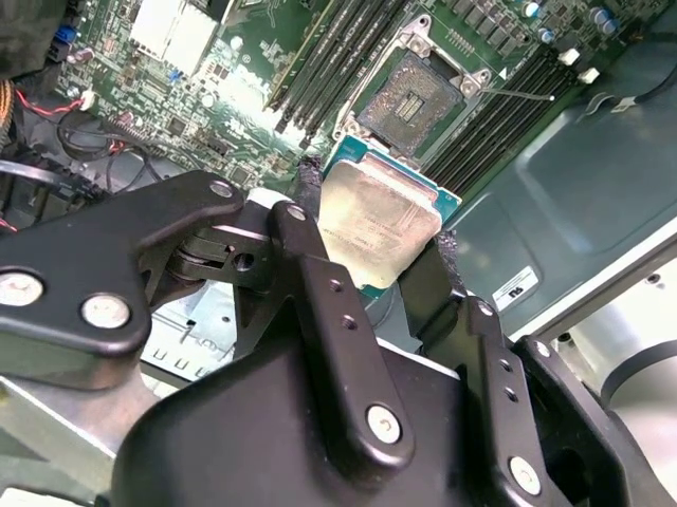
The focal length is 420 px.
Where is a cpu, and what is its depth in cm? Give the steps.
Position in the image: (378, 231)
Opposite edges: (322, 189), (420, 252)
Size in the image = √((420 − 322)² + (252 − 189)²) = 117 px
Real size ≈ 4.1 cm
Distance from the camera = focal length × real size / size in the image = 420 × 4.1 / 117 = 14.7 cm
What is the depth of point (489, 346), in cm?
9.8
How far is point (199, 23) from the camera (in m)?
0.267
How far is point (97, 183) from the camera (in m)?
0.326
